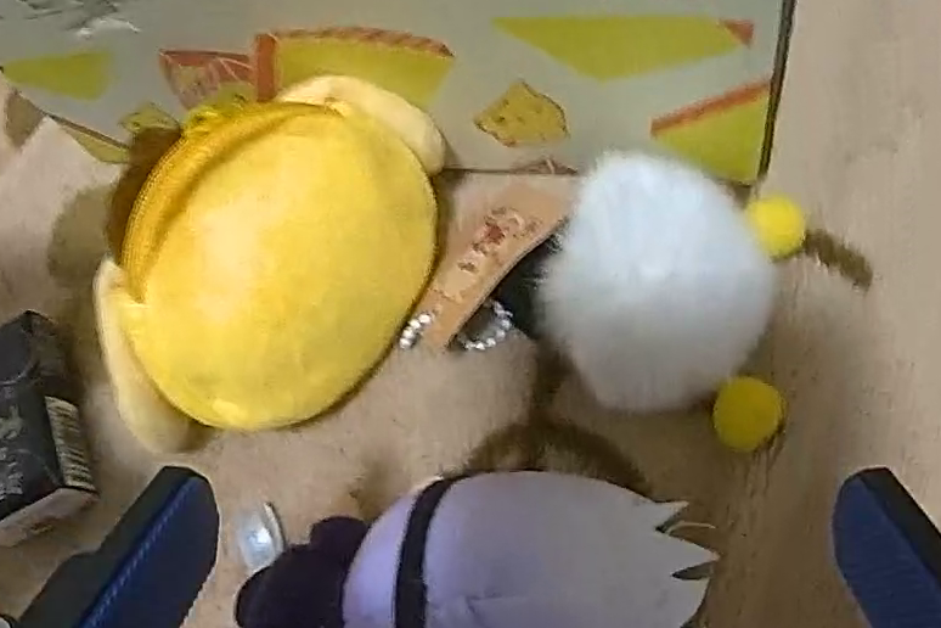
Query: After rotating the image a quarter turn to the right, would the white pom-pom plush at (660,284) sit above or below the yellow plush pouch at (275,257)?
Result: below
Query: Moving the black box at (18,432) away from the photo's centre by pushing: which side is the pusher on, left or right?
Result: right
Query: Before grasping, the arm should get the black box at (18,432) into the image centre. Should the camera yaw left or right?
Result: left
